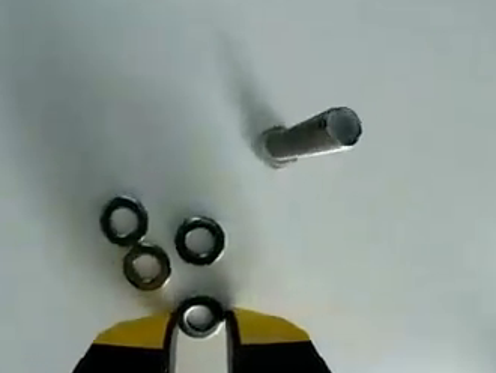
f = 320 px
### What distance is the spot at (x=318, y=104) from the camera at, in centimeters? Tell me briefly.
Roughly 13 cm from the viewpoint.

### What distance is there between the slim threaded stud @ (x=314, y=137) and the spot at (x=318, y=104), in centimeters? Tell me briefly.
Around 6 cm.

### Tell me the distance from the viewpoint to the spot at (x=200, y=53). Answer in centimeters. Answer in a sentence.
I'd say 12 cm.

### what is distance of the slim threaded stud @ (x=314, y=137) to the camera
Answer in centimeters. Answer in a sentence.
That's 8 cm.

### Along the viewing direction, how far away is the spot at (x=21, y=86), in centimeters? Tell me briefly.
10 cm.

### i need the depth for the spot at (x=253, y=26)
Answer in centimeters. Tell me briefly.
Maybe 12 cm.

### How far back from the lens is the spot at (x=363, y=283), in centimeters? Answer in a sentence.
I'd estimate 13 cm.

